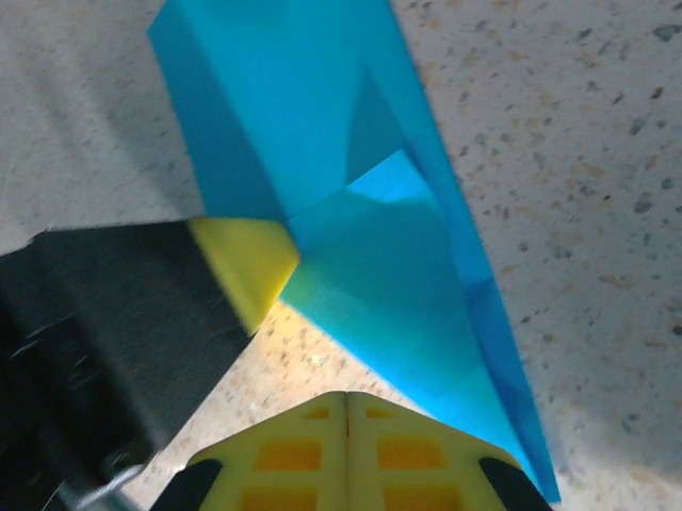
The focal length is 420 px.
- What depth does the camera see the point at <442, 278> at (millimetres)?
= 114
- What depth does the camera see the point at <594, 128> at (millimetres)?
= 92
- Judging from the image, how far is the point at <198, 488> from the point at <594, 128> (millimetres)?
= 103
- From where this photo was taken, how far away is the point at <369, 431> (millimetres)?
= 73
- How far is the point at <369, 431> located from the point at <442, 278> (millimetres)?
= 53
